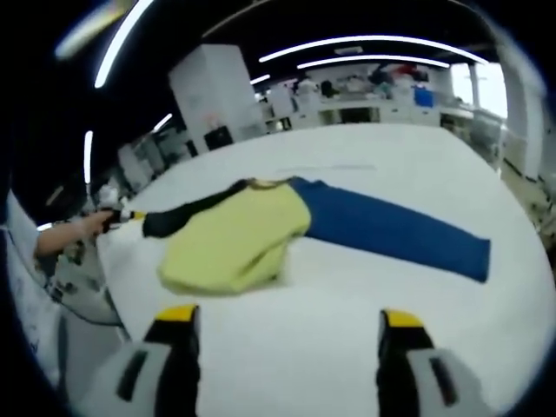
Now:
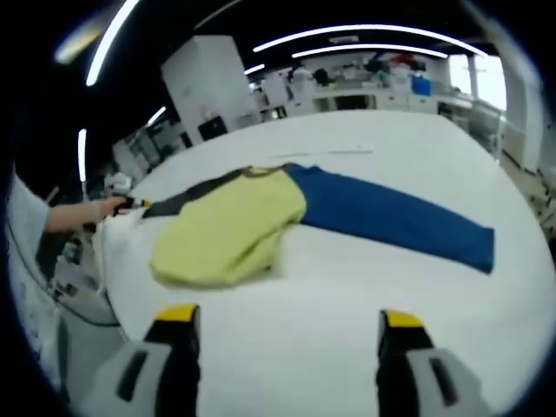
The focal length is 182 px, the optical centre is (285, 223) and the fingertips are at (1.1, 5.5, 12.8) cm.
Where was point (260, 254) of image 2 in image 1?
[266, 264]
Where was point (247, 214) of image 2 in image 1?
[253, 226]
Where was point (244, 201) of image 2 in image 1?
[250, 213]
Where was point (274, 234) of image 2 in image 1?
[280, 246]
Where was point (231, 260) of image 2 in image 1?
[238, 269]
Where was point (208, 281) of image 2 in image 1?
[215, 288]
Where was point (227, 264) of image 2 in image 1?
[234, 272]
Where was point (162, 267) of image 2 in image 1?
[171, 273]
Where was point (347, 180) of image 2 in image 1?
[351, 194]
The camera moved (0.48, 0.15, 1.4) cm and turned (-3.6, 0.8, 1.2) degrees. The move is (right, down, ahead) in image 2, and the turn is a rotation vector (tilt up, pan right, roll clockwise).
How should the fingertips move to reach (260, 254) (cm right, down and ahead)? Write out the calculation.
In image 1: (266, 264)
Lens distortion: small
Without the rotation = (266, 264) rotated by (3.6, -0.8, -1.2) degrees = (264, 253)
Parallax in x = 264 − 260 = 4 px, too small to triangulate
Estimated depth ≈ 24.1 cm
Right of the camera = (x − centre x) × depth / focal length = (260 − 285) × 24.1 / 182 = -3.3 cm
Down from the camera = (y − centre y) × depth / focal length = (254 − 223) × 24.1 / 182 = 4.1 cm
Offset = (right, down, depth) − fingertips = (-3.3, 4.1, 24.1) − (1.1, 5.5, 12.8) = (-4.4, -1.4, 11.3) cm
If I closed now, would that point be between the fingertips? no
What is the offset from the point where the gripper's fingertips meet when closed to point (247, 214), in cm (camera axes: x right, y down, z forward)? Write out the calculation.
In image 1: (253, 226)
Lens distortion: small
Without the rotation = (253, 226) rotated by (3.6, -0.8, -1.2) degrees = (250, 215)
Parallax in x = 250 − 247 = 3 px, too small to triangulate
Estimated depth ≈ 32.1 cm
Right of the camera ≈ -6.9 cm
Down from the camera ≈ -1.7 cm
Offset = (right, down, depth) − fingertips = (-6.9, -1.7, 32.1) − (1.1, 5.5, 12.8) = (-8.0, -7.2, 19.3) cm
If I closed now, would that point be between the fingertips? no
